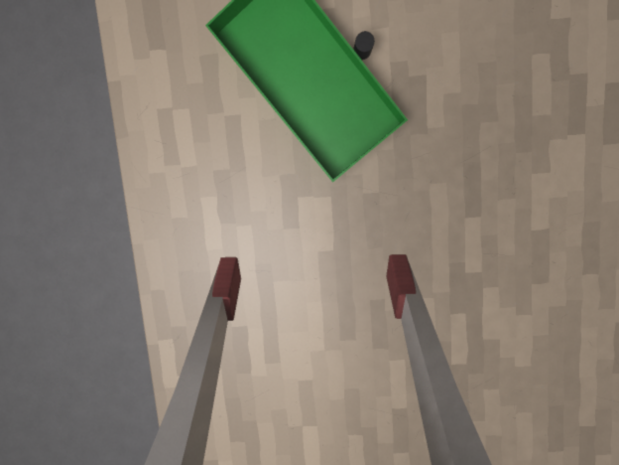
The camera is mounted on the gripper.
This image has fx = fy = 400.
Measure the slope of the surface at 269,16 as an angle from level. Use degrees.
0 degrees
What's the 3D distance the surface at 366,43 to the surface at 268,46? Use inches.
4.1 inches
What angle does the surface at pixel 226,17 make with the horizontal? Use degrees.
89 degrees
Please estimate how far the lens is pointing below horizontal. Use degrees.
82 degrees
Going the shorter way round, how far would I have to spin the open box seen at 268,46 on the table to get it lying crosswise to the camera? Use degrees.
50 degrees
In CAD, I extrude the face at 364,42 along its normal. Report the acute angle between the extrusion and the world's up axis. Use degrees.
0 degrees
